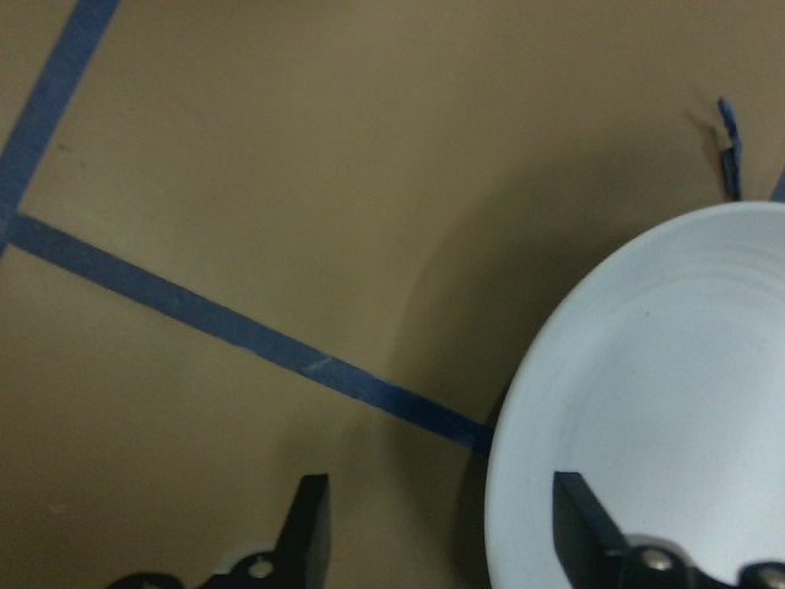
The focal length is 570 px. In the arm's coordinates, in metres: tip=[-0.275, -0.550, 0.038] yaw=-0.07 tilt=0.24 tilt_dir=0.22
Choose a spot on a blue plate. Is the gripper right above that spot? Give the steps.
Blue plate: pixel (664, 406)
Spot straight below the gripper: (403, 453)
Error right in the image ≈ 0.105 m
Error up in the image ≈ 0.009 m
Image right, in the arm's axes = (cos(yaw), sin(yaw)) = (cos(-0.07), sin(-0.07)) = (0.998, -0.070)
Image up, in the arm's axes = (-sin(yaw), cos(yaw)) = (0.070, 0.998)
Move = error right · image right + error up · image up = 0.105 · (0.998, -0.070) + 0.009 · (0.070, 0.998) = (0.105, 0.002) m
New position = tip + move = (-0.275, -0.550) + (0.105, 0.002) = (-0.170, -0.548) m
Length of the move = √(0.105² + 0.002²) = 0.105 m
Lined up (within 0.02 m)? 0.105 ≥ 0.02, so no
